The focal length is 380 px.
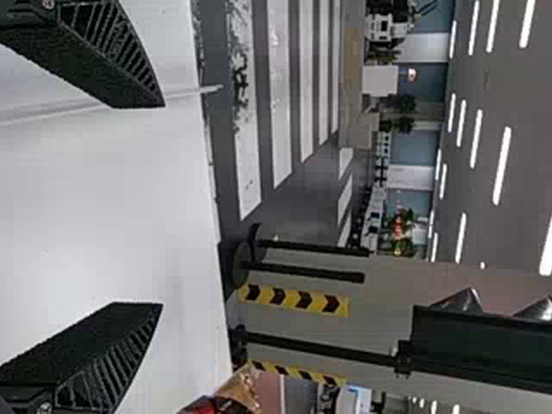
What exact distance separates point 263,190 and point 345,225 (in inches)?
226.62

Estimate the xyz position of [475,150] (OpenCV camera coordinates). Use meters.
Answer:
(4.241, -1.194, 7.694)

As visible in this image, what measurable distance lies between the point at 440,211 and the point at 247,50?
10.728 metres

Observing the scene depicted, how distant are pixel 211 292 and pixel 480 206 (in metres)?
7.378

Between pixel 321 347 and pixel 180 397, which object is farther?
pixel 321 347

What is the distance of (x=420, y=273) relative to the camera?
281.8 centimetres

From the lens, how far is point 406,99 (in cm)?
1333.8

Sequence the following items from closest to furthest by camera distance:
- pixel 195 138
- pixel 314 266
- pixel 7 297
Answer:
pixel 7 297 → pixel 195 138 → pixel 314 266

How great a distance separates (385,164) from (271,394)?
1196.5cm

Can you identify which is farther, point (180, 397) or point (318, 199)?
point (318, 199)

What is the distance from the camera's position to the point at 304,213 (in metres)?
4.487

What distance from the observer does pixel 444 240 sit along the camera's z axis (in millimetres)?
10366

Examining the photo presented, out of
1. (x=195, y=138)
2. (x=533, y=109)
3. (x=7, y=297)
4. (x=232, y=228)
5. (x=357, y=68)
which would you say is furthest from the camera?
(x=357, y=68)

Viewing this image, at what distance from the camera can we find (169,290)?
542 millimetres

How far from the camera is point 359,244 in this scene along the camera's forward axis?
909.2 centimetres

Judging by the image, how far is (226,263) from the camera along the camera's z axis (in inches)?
98.84

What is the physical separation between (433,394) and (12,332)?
2748 millimetres

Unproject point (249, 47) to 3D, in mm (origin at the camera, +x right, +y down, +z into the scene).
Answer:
(-179, -1090, 2553)

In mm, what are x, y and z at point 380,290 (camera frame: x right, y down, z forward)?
(747, 598, 2633)

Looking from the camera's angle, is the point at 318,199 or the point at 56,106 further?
the point at 318,199

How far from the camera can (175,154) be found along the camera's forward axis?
525 millimetres

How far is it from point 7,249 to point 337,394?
735.5cm

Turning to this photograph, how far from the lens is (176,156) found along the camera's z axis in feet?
1.733
